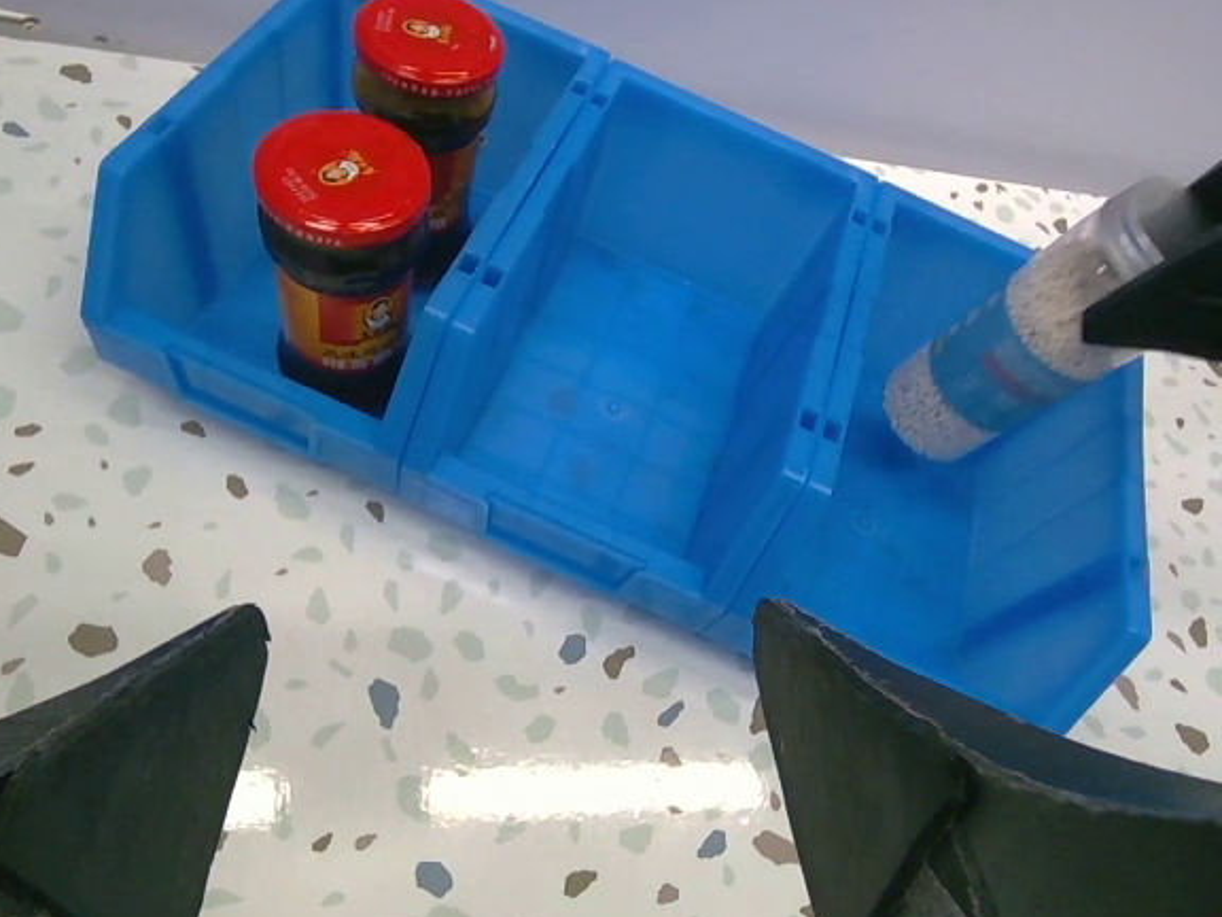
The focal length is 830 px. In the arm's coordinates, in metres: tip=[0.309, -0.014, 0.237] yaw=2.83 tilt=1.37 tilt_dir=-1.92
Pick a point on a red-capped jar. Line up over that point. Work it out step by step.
Red-capped jar: at (342, 179)
Going straight down, the gripper lands at: (422, 808)
Error right in the picture ≈ -0.055 m
Error up in the picture ≈ 0.198 m
Picture right, in the arm's axes = (cos(yaw), sin(yaw)) = (cos(2.83), sin(2.83)) = (-0.952, 0.307)
Picture up, in the arm's axes = (-sin(yaw), cos(yaw)) = (-0.307, -0.952)
Move = error right × picture right + error up × picture up = -0.055 × (-0.952, 0.307) + 0.198 × (-0.307, -0.952) = (-0.008, -0.205) m
Target = tip + move = (0.309, -0.014) + (-0.008, -0.205) = (0.301, -0.219) m
Length of the move = √((-0.008)² + (-0.205)²) = 0.205 m
Lined up already (within 0.02 m)? 0.205 ≥ 0.02, so no
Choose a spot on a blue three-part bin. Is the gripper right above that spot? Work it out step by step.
Blue three-part bin: at (658, 342)
Going straight down, the gripper lands at: (422, 808)
Error right in the picture ≈ 0.116 m
Error up in the picture ≈ 0.257 m
Picture right, in the arm's axes = (cos(yaw), sin(yaw)) = (cos(2.83), sin(2.83)) = (-0.952, 0.307)
Picture up, in the arm's axes = (-sin(yaw), cos(yaw)) = (-0.307, -0.952)
Move = error right × picture right + error up × picture up = 0.116 × (-0.952, 0.307) + 0.257 × (-0.307, -0.952) = (-0.189, -0.209) m
Target = tip + move = (0.309, -0.014) + (-0.189, -0.209) = (0.120, -0.223) m
Length of the move = √((-0.189)² + (-0.209)²) = 0.282 m
Lined up (within 0.02 m)? 0.282 ≥ 0.02, so no
